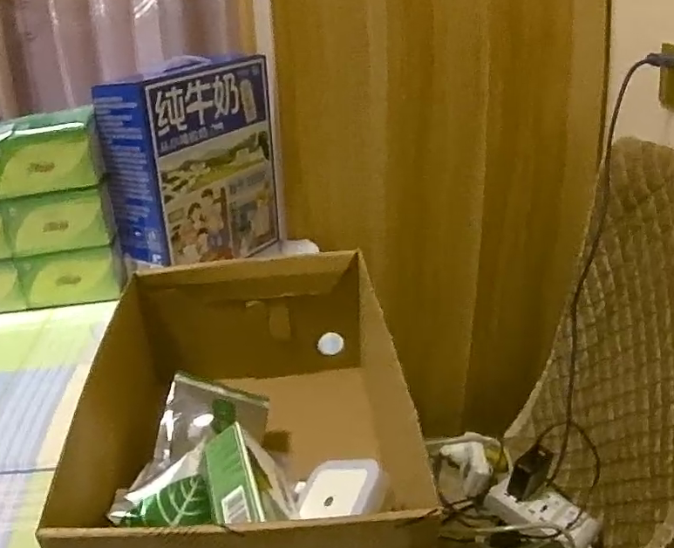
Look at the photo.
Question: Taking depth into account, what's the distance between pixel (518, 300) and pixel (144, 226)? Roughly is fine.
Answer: Roughly 62 cm.

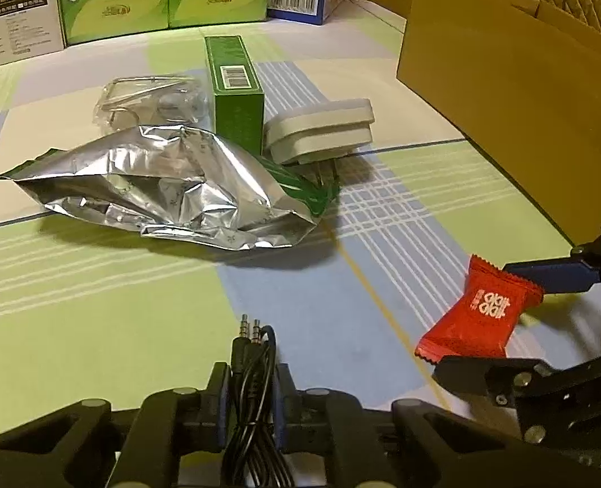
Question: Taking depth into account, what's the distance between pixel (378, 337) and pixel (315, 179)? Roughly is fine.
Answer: Roughly 10 cm.

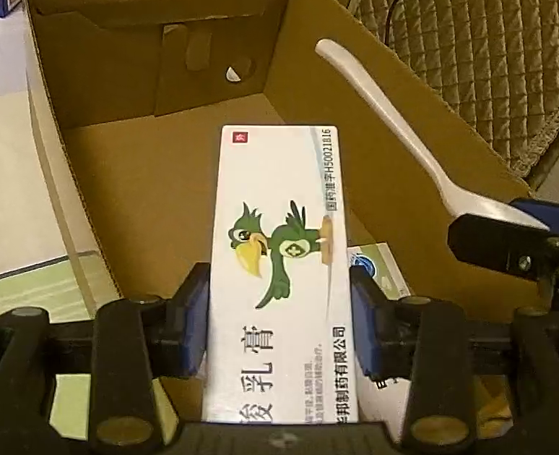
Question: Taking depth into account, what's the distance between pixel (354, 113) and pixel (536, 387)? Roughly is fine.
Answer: Roughly 32 cm.

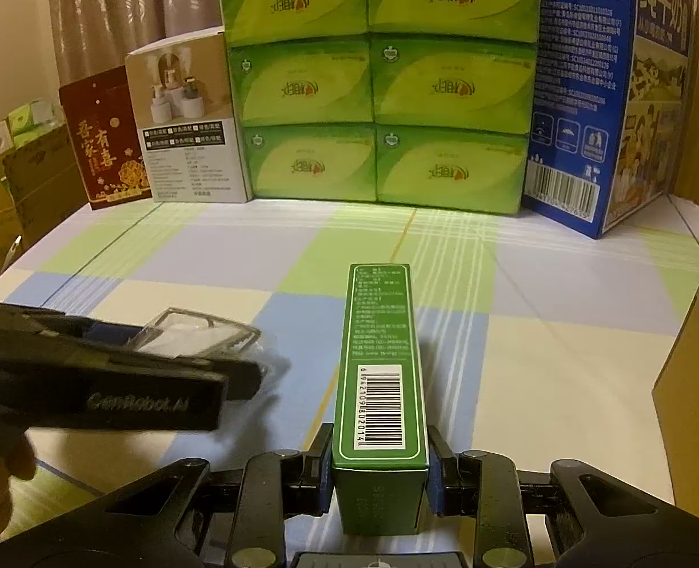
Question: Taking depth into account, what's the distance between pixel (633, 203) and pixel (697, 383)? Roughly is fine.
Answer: Roughly 28 cm.

